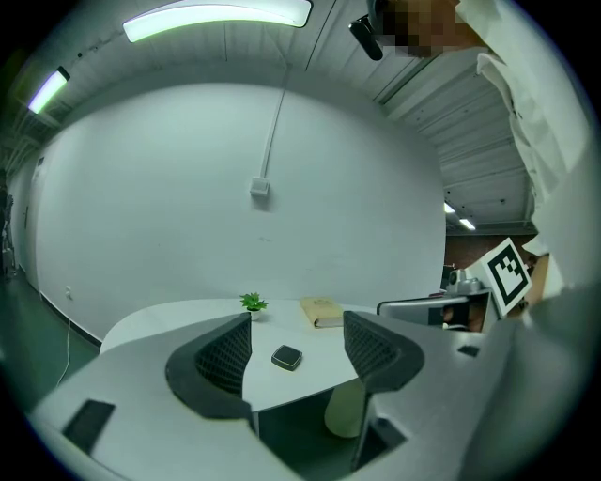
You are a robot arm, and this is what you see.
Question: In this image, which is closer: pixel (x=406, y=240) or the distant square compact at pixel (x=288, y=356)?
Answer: It's the distant square compact at pixel (x=288, y=356).

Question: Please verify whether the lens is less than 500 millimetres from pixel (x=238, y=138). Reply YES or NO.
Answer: NO

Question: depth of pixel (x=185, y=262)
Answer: Maybe 636 millimetres.

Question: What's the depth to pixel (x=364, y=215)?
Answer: It's 895 millimetres away.

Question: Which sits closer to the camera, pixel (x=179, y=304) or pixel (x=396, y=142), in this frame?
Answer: Going with pixel (x=179, y=304).

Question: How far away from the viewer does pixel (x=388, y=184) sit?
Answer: About 960 millimetres from the camera.

